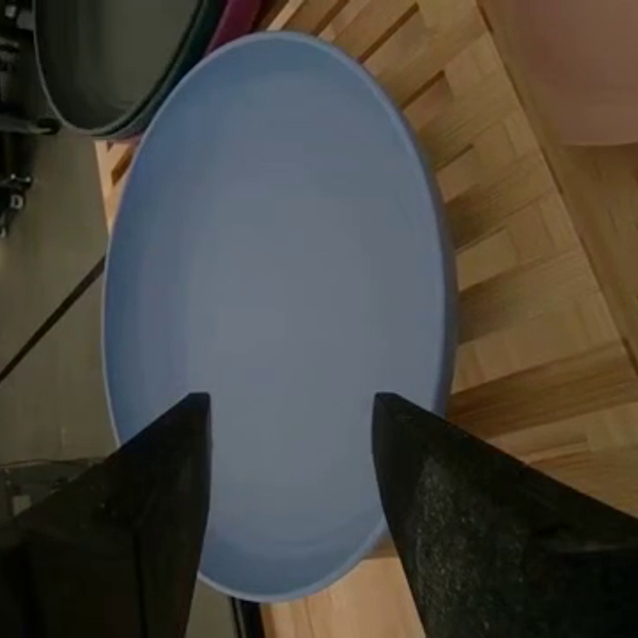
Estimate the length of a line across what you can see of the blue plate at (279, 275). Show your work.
Physical size: about 18.0 cm
Opposite edges: (280, 34), (280, 599)
Apparent size = 599 - 34 = 565 px
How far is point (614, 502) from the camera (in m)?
0.134
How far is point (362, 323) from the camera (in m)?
0.181
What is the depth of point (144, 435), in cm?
8.5
